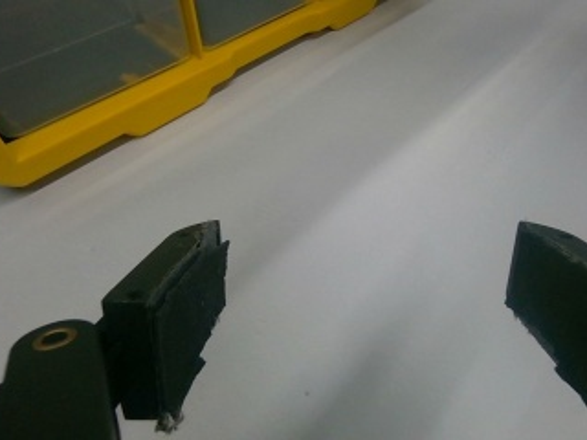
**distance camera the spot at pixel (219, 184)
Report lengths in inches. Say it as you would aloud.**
Nine inches.

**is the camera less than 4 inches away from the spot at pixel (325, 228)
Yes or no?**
No.

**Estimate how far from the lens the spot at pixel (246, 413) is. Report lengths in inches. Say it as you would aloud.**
Six inches.

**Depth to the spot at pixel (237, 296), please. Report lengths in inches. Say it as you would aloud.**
Eight inches.

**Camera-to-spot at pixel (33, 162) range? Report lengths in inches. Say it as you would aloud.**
Nine inches.

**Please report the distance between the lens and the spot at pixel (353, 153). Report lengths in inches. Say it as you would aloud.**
Ten inches.

